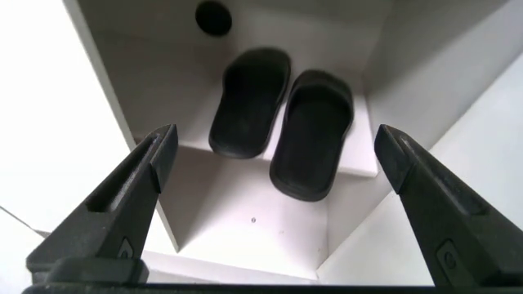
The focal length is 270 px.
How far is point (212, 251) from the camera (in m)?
0.43
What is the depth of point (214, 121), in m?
0.34
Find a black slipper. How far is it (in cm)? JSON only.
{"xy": [319, 118], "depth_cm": 33.7}
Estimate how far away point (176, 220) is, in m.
0.46
